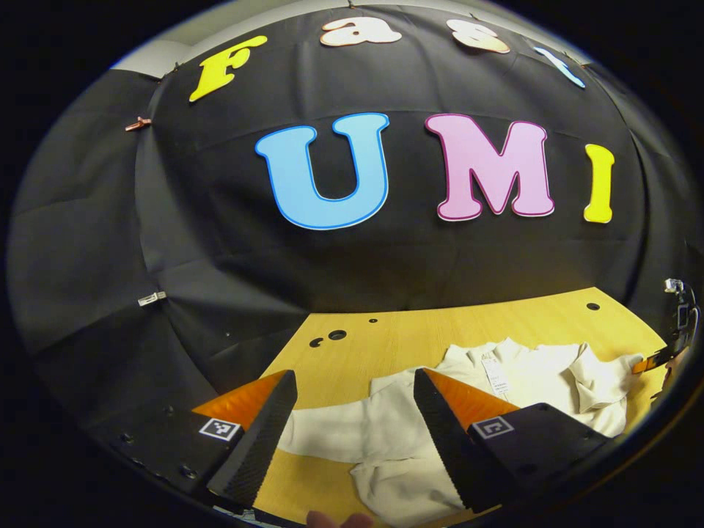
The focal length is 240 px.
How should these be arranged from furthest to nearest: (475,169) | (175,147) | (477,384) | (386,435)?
1. (175,147)
2. (475,169)
3. (477,384)
4. (386,435)

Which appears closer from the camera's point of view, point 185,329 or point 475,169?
point 475,169

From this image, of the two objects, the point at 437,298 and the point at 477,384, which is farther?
the point at 437,298

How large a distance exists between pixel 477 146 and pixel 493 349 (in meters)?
0.547

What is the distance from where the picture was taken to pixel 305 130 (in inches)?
18.98

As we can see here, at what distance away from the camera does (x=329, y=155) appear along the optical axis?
50.8 cm

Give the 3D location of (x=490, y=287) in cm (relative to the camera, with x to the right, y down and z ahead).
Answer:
(41.4, 7.7, 61.4)

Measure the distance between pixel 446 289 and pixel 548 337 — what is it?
1.129 ft

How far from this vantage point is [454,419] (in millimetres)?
76

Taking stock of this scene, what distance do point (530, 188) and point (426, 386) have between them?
0.621 meters

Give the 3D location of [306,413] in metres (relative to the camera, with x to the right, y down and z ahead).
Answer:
(-0.086, 0.319, 0.351)

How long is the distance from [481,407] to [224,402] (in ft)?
0.425

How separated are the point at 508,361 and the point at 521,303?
1.051 ft

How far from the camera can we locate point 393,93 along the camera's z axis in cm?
41.8

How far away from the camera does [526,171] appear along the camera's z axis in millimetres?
437

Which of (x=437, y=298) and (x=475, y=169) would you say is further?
(x=437, y=298)

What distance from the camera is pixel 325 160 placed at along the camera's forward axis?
1.689 ft

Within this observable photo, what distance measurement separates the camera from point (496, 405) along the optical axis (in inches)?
3.11

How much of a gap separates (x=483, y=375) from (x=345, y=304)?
465 millimetres

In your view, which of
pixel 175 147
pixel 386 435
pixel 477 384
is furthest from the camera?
pixel 175 147

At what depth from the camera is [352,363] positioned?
1.678ft

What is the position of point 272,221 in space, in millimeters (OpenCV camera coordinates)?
(-219, -132, 610)

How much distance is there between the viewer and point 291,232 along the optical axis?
0.620 m
